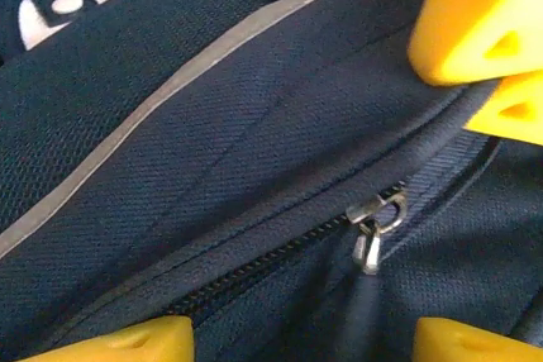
pointing at the zip seen at (361, 214): required horizontal and vertical move
=> right by 12 millimetres and up by 19 millimetres
How far away along the pointing direction is the zip seen at (361, 214) from the gripper fingertips?
=> 14 millimetres
